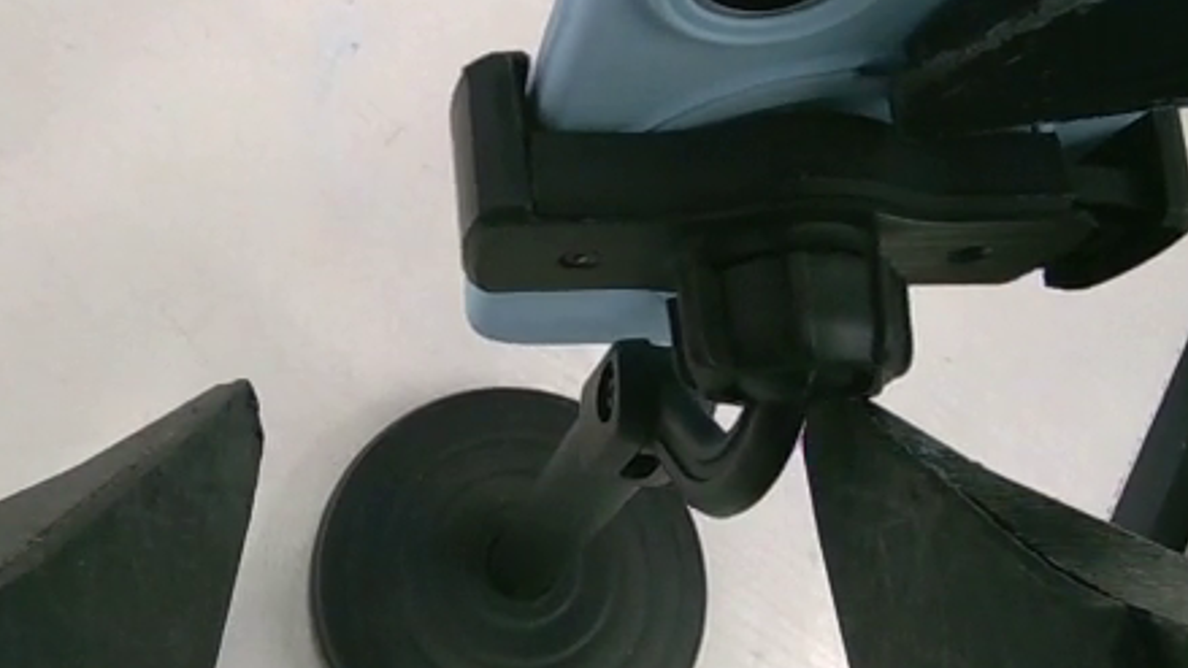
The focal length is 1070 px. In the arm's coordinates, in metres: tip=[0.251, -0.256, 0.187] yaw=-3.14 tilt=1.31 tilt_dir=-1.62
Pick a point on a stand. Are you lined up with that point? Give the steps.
Stand: pixel (510, 582)
Spot straight below the gripper: (433, 582)
Offset right in the image ≈ 0.021 m
Offset up in the image ≈ 0.000 m
Image right, in the arm's axes = (cos(yaw), sin(yaw)) = (cos(-3.14), sin(-3.14)) = (-1.000, -0.002)
Image up, in the arm's axes = (-sin(yaw), cos(yaw)) = (0.002, -1.000)
Move = offset right · image right + offset up · image up = 0.021 · (-1.000, -0.002) + 0.000 · (0.002, -1.000) = (-0.021, 0.000) m
New position = tip + move = (0.251, -0.256) + (-0.021, 0.000) = (0.230, -0.256) m
Distance to move = √((-0.021)² + 0.000²) = 0.021 m
Lined up (within 0.02 m)? 0.021 ≥ 0.02, so no
